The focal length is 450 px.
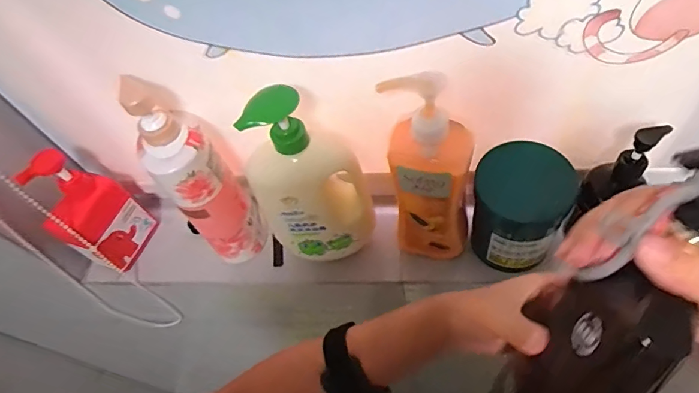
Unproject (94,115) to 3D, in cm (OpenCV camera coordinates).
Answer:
(-38.7, -12.2, 75.0)

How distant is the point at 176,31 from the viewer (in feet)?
1.410

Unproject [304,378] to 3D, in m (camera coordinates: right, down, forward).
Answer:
(-0.039, 0.166, 0.411)

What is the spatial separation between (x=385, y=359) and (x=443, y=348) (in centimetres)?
5.0

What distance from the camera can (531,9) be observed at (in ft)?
1.201

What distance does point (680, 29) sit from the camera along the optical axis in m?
0.372

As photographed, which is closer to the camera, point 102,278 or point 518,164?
point 518,164

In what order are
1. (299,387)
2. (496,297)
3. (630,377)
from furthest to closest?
1. (299,387)
2. (496,297)
3. (630,377)

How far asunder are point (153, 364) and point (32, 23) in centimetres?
111.4

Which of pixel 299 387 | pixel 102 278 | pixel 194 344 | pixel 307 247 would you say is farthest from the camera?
pixel 194 344

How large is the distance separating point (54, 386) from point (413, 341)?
3.994 feet

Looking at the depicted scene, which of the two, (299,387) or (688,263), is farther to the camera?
(299,387)

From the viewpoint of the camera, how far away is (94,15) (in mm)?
579

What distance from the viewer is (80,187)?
58.7cm

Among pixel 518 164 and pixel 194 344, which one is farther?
pixel 194 344

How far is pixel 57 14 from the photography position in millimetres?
547

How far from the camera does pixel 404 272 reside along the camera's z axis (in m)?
0.607

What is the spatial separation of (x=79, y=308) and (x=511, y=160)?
3.582 feet

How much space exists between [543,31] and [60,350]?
1287 mm

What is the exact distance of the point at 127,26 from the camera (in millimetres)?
621

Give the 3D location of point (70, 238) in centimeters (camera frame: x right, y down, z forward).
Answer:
(-33.2, 5.3, 58.5)

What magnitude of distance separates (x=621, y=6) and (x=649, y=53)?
0.066 metres

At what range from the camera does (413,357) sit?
368 millimetres
